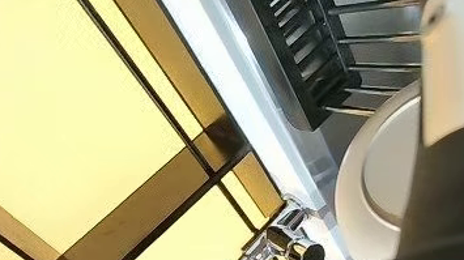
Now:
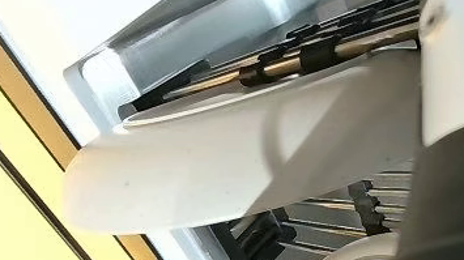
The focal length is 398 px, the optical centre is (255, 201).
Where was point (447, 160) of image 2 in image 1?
on the gripper
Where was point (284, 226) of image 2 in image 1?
[350, 71]
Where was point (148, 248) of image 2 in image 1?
[213, 98]
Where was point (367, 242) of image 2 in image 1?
hidden
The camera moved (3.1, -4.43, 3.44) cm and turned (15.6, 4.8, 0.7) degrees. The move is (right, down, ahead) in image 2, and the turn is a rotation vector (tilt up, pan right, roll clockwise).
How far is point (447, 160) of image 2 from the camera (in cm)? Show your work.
Match in image 1: it moves with the camera, so can't triangulate
Depth ≈ 6.1 cm
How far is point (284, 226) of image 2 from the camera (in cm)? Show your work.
Match in image 1: (350, 71)
Lens distortion: small
Without the rotation = (350, 71) rotated by (-15.6, -4.8, -0.7) degrees = (311, 184)
Disparity in y = 184 - 226 = -42 px
Pixels from centre = 184 - 201 = -17 px
Depth = (focal length · move down - pixels from centre · move ahead) / disparity = (398 · (-4.43) - (-17) · 3.44) / (-42) = (-1763.14 - (-58.48)) / (-42) = -1704.66 / (-42) = 40.6 cm
